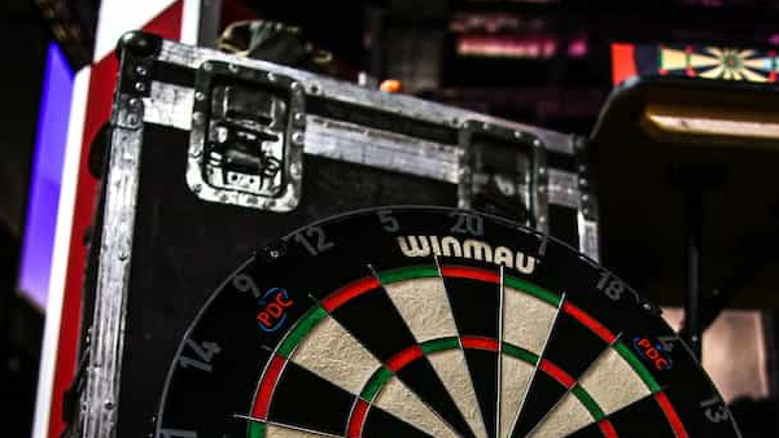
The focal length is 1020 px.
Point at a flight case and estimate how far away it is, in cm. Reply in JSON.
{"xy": [188, 239], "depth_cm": 83.7}
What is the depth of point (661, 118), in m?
0.88
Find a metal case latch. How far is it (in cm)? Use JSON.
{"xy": [245, 138], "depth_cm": 86.1}
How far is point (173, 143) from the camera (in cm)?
84.2
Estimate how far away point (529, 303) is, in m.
0.66
